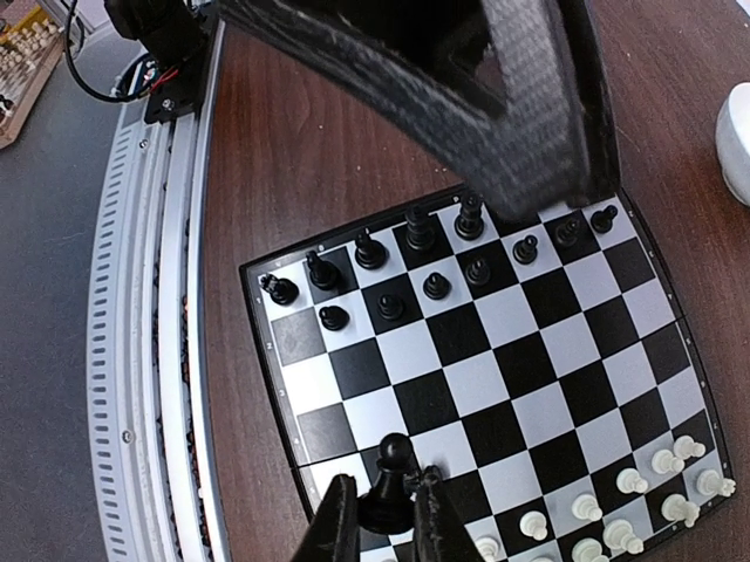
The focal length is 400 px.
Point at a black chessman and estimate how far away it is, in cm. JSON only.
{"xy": [283, 292], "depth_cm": 24.8}
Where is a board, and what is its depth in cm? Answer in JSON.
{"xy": [543, 381], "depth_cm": 21.7}
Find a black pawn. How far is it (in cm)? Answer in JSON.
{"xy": [470, 225], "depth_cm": 24.4}
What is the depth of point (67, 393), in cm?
27.4
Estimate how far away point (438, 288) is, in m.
0.239
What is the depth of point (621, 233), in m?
0.235
